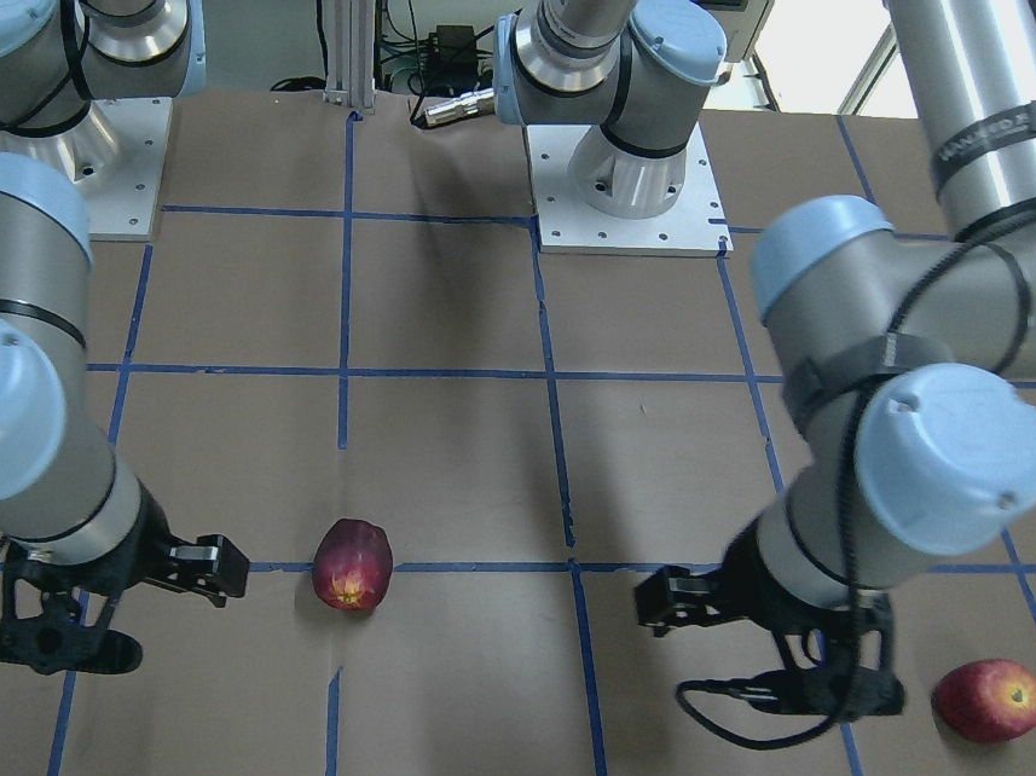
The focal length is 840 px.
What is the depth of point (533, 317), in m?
1.028
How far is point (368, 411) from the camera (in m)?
0.946
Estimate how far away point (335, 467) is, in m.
0.905
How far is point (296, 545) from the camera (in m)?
0.860
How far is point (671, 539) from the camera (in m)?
0.884
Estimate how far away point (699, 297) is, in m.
1.048
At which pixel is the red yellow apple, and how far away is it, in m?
(982, 700), 0.757 m
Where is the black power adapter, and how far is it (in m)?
(452, 48), 2.247 m
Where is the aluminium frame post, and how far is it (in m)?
(349, 23), 1.085 m
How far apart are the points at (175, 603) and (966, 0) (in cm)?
77.2
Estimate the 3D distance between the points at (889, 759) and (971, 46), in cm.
61.5
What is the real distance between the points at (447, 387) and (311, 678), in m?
0.360
